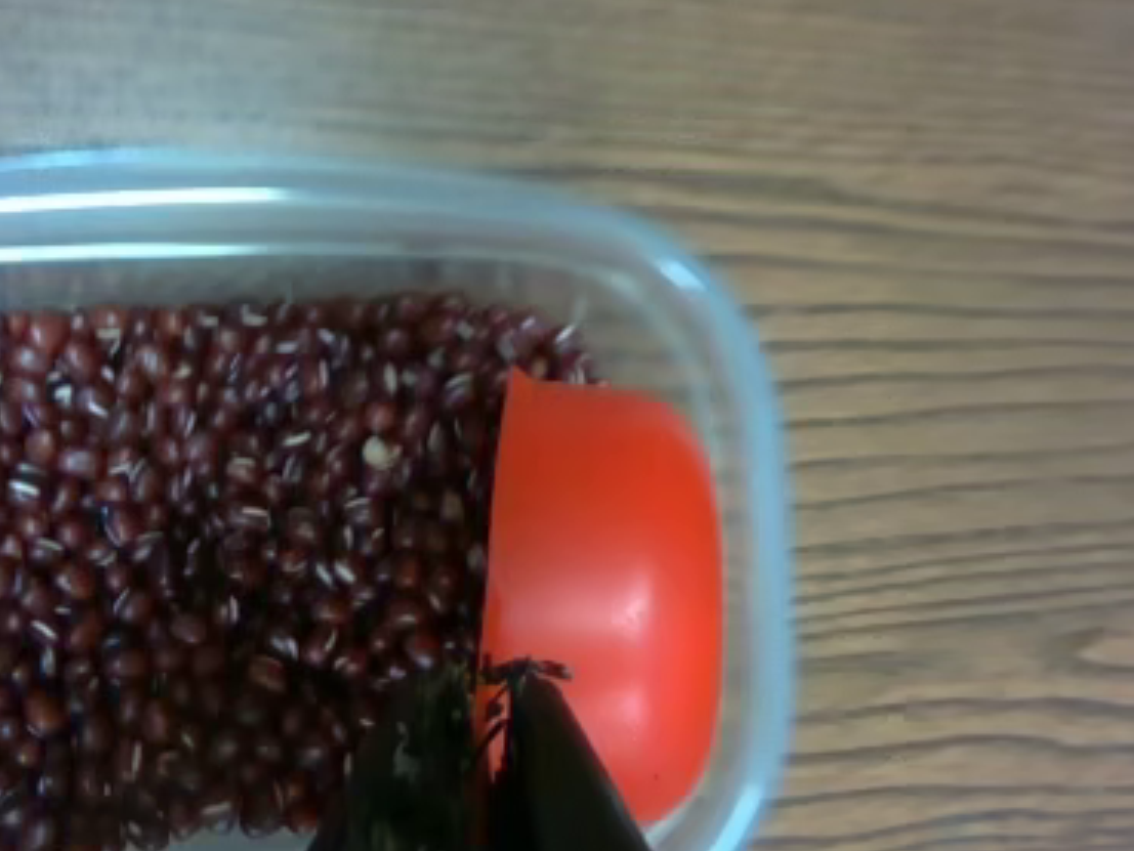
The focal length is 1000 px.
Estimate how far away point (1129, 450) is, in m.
0.271
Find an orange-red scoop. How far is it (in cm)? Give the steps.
Pixel: (606, 563)
Opposite edges: (485, 592), (722, 608)
Size in the image = √((722 − 485)² + (608 − 592)²) = 238 px
True size ≈ 3.1 cm
Distance = focal length × true size ÷ size in the image = 1000 × 3.1 ÷ 238 = 13.0 cm
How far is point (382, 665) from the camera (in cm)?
17.5
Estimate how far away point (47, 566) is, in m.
0.167
